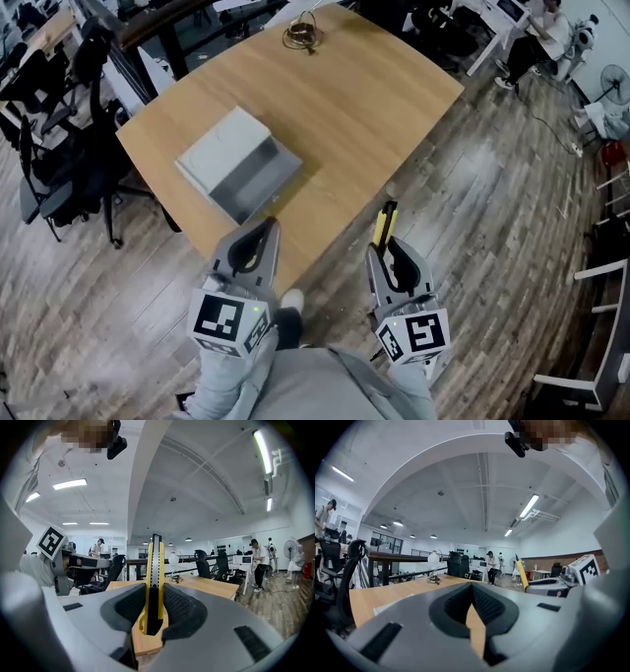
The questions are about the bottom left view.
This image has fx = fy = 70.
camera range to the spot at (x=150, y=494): 2.6 metres
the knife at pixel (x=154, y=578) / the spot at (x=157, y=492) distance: 3.2 metres
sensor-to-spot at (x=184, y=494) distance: 2.5 metres
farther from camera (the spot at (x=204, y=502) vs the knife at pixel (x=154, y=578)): the spot at (x=204, y=502)
